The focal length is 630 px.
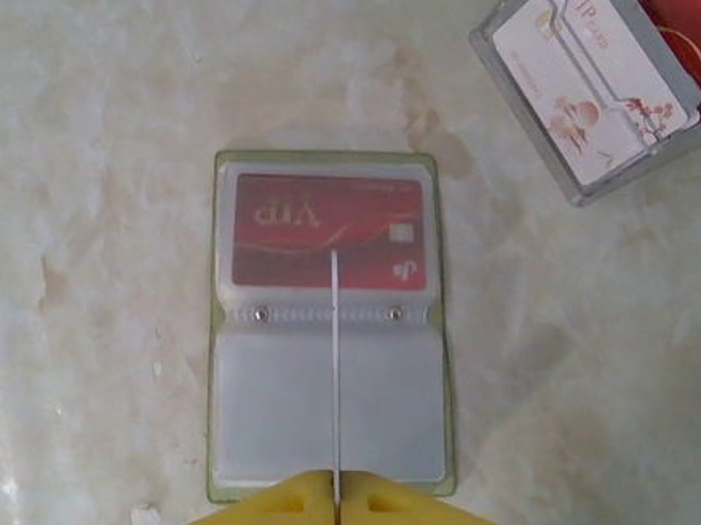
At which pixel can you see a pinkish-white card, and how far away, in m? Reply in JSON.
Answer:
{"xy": [593, 80], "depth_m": 0.290}

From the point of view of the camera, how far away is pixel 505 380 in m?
0.29

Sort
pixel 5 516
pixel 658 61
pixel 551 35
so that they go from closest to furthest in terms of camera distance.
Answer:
pixel 5 516 < pixel 658 61 < pixel 551 35

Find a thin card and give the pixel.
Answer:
(336, 358)

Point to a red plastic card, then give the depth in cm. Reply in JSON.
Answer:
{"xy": [299, 222], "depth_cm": 28.3}

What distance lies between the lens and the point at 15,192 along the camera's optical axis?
0.925 feet

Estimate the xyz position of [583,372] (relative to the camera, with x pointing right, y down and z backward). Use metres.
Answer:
(0.107, 0.051, -0.292)

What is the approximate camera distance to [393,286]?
27.9cm

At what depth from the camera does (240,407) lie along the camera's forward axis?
262mm

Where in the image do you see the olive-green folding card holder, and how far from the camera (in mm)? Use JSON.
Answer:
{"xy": [281, 422], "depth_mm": 263}

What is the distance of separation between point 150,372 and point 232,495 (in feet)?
0.21

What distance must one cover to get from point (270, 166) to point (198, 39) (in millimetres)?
80

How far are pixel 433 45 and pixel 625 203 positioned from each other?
0.412 feet

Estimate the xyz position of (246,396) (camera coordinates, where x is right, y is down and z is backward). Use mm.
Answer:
(-44, 57, -263)

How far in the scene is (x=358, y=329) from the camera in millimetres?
274

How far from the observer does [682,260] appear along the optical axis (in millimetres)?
312

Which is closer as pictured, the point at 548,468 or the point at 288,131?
the point at 548,468

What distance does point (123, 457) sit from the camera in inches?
10.23

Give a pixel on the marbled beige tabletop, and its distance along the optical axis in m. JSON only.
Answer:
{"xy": [26, 198], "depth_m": 0.282}

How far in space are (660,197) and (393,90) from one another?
0.474 feet

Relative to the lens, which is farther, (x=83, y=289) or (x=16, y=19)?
(x=16, y=19)

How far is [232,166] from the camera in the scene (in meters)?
0.29
